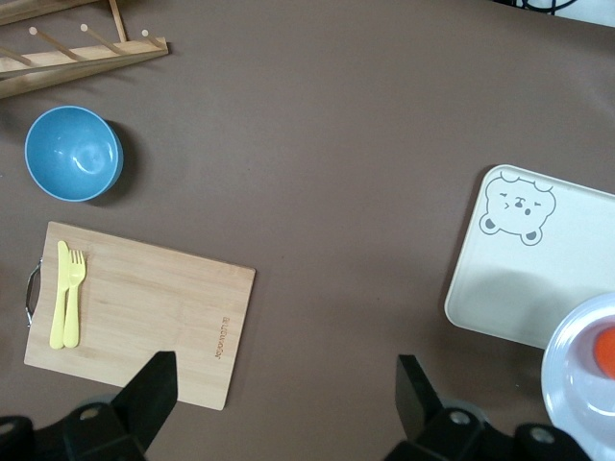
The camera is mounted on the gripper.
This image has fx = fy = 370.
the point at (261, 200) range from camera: 586 mm
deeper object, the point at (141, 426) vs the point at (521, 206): the point at (521, 206)
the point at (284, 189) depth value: 585 mm
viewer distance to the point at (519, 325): 598 mm
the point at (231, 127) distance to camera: 577 mm
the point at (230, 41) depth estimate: 567 mm
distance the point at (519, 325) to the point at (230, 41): 639 mm
